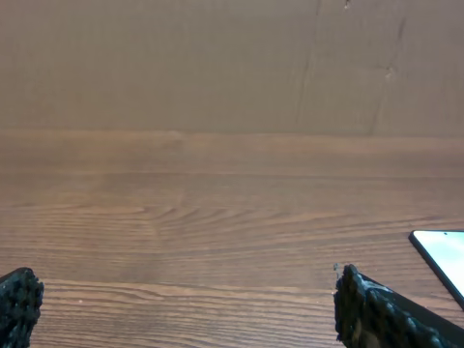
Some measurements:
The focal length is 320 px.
does the phone at (460,255) fall within 50 cm of gripper tips
Reply YES or NO. -> YES
